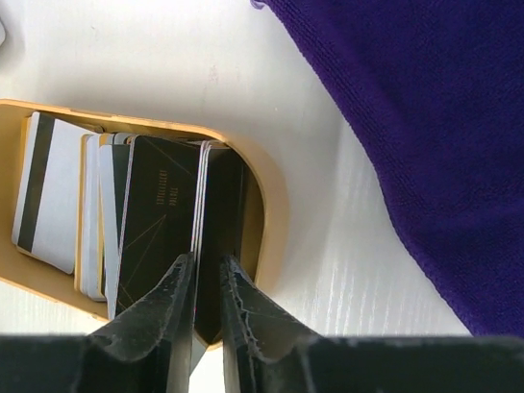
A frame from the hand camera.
Say whether the black card located at (162, 172) is less than 50 mm from the pincer tips. (yes/no)
Yes
